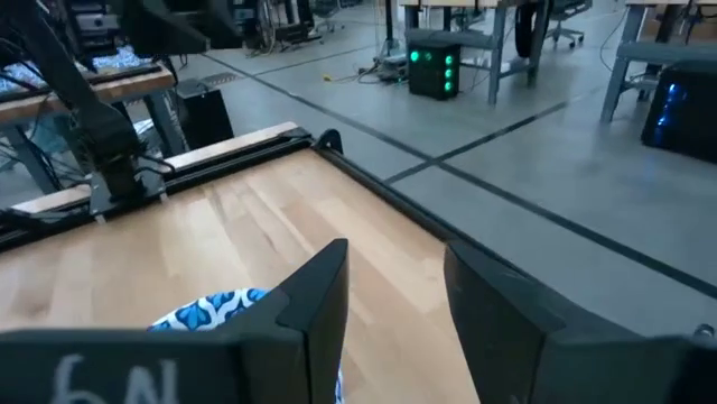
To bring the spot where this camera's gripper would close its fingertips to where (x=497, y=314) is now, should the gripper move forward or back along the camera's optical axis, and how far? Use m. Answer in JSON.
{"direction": "back", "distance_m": 0.034}

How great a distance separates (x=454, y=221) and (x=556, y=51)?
3.95 meters

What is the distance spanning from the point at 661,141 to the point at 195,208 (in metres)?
3.12

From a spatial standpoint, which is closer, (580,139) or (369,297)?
(369,297)

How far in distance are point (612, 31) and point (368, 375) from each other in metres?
6.12

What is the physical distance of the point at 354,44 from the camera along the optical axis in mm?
5899

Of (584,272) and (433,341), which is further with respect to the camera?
(584,272)

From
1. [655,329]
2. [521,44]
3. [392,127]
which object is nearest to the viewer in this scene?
[655,329]

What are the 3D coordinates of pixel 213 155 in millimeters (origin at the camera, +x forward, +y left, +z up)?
(808, 326, 104)

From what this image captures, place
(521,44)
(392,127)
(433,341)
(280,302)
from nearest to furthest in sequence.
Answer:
1. (280,302)
2. (433,341)
3. (392,127)
4. (521,44)

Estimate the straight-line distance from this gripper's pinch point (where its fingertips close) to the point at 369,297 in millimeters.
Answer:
347

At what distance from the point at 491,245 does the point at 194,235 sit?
1.61 meters

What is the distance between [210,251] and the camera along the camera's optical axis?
0.54 m

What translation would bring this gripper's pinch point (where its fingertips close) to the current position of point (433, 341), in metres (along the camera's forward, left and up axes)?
(0.268, -0.067, -0.127)

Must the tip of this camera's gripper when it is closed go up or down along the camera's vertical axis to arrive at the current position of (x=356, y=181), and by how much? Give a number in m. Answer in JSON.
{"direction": "up", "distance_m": 0.057}

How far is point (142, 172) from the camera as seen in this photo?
0.71m

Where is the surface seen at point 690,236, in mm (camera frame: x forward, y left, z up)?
(1767, -1638, -169)

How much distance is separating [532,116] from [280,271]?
3392 mm

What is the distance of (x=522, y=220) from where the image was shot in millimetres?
2019

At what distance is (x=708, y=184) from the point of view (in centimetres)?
211.5

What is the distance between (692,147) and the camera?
7.800 ft

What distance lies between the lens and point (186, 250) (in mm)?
549

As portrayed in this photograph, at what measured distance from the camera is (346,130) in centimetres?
350.4

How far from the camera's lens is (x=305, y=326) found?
0.07 meters

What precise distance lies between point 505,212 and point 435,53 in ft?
7.25

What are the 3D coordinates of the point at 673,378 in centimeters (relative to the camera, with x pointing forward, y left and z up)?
(3.9, -3.4, -1.9)
